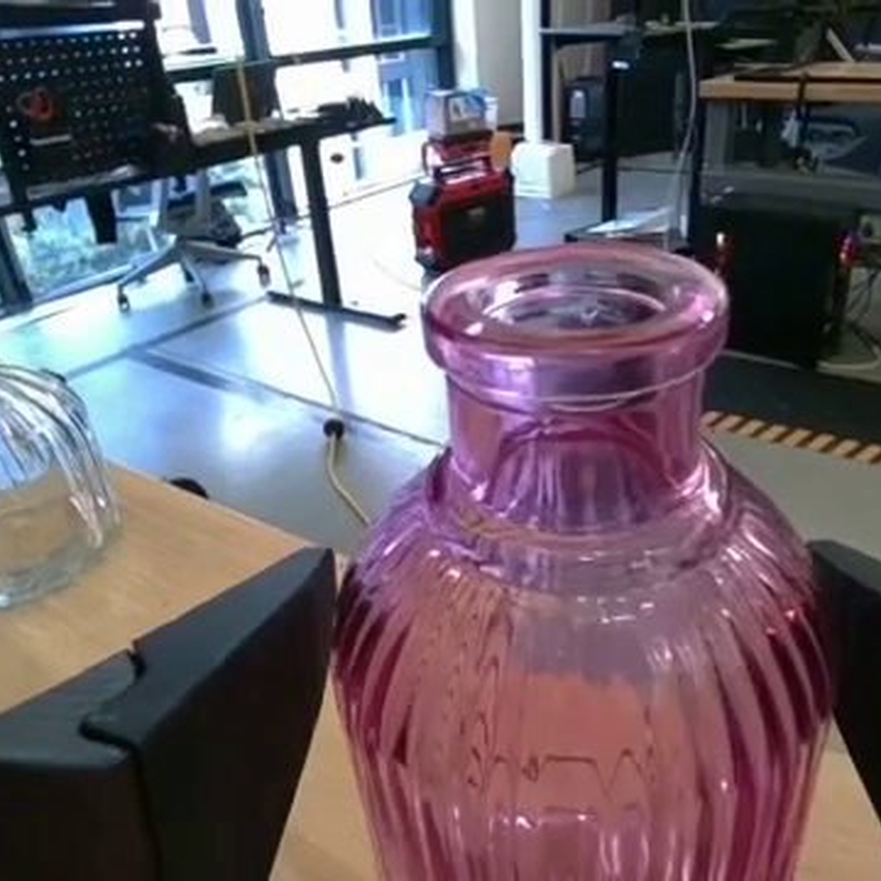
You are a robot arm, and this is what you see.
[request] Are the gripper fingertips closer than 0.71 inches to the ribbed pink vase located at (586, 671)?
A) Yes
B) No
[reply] B) No
